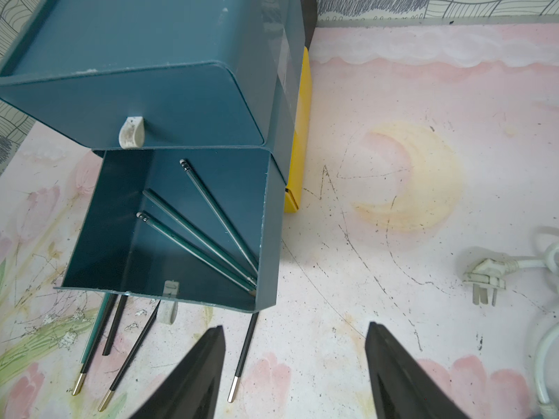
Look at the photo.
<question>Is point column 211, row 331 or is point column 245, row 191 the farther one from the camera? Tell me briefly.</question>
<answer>Point column 245, row 191.</answer>
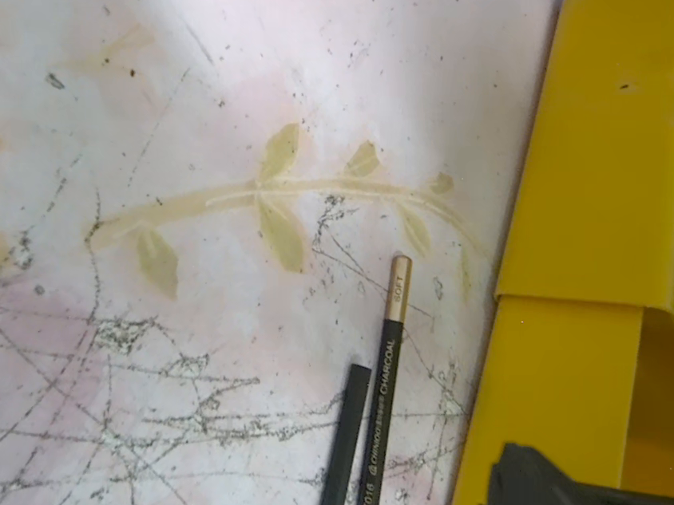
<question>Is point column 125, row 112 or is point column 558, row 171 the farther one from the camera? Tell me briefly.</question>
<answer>Point column 558, row 171.</answer>
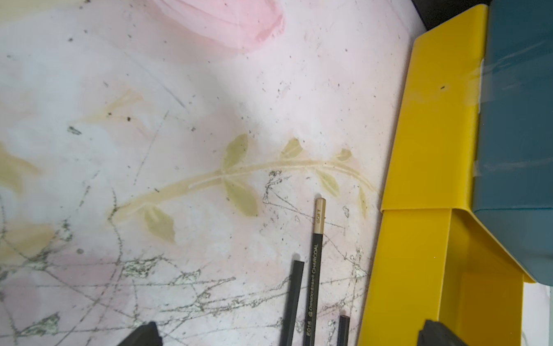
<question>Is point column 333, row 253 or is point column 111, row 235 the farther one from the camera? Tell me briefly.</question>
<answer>Point column 333, row 253.</answer>
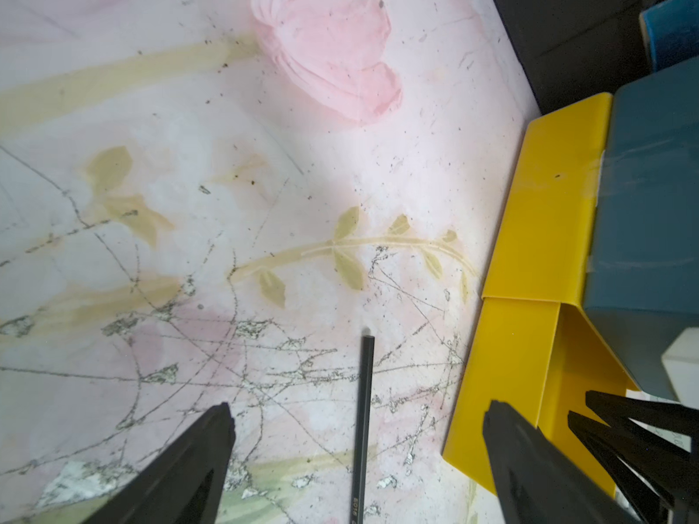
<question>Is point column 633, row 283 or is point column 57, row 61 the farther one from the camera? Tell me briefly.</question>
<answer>Point column 633, row 283.</answer>
